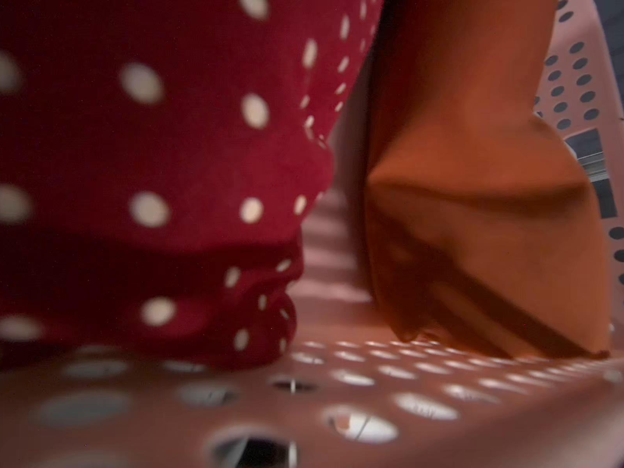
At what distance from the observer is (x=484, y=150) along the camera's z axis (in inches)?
4.70

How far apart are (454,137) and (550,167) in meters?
0.041

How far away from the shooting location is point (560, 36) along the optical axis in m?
0.258

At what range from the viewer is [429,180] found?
4.99 inches

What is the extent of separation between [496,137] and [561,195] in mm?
34

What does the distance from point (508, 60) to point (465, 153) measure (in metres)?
0.039

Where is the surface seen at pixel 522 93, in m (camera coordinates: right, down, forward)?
(0.091, -0.058, 0.123)

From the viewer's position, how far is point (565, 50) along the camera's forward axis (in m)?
0.258

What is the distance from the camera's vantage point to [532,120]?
12.5 centimetres

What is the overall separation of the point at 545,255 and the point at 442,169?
0.052m

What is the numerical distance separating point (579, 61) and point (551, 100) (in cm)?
3.0

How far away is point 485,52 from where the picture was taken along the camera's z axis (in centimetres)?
11.4

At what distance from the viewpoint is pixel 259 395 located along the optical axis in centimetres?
6.8

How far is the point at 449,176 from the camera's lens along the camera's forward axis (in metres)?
0.124

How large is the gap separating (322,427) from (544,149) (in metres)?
0.137

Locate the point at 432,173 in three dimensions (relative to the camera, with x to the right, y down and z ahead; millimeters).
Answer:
(54, -26, 125)

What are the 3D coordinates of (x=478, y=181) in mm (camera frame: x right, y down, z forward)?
(73, -22, 124)

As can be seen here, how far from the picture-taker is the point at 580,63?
0.832 ft
